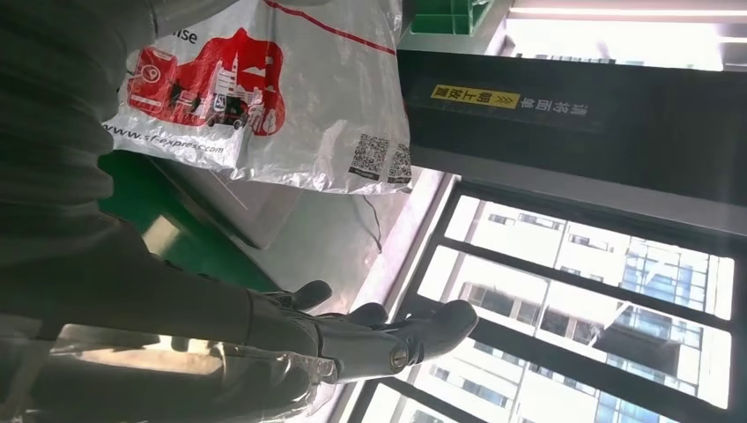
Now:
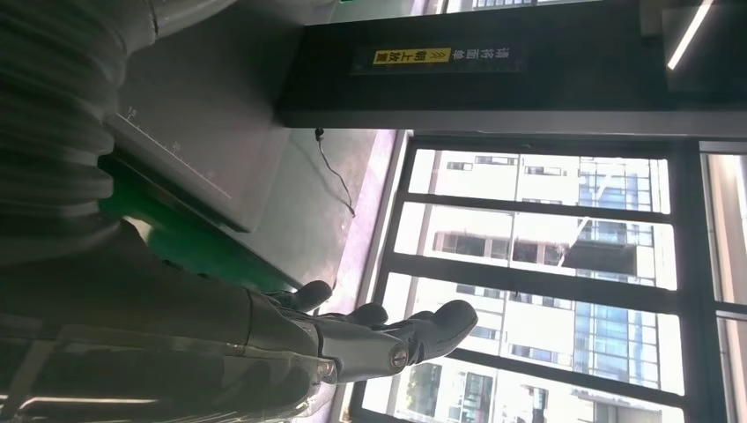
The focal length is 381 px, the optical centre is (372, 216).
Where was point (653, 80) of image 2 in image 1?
out of view
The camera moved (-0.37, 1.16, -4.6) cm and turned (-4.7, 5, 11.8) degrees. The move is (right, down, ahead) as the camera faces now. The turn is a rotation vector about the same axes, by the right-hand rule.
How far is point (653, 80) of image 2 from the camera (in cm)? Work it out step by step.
Same point in image 1: out of view, so can't triangulate
Depth by eye ≈ 33.5 cm
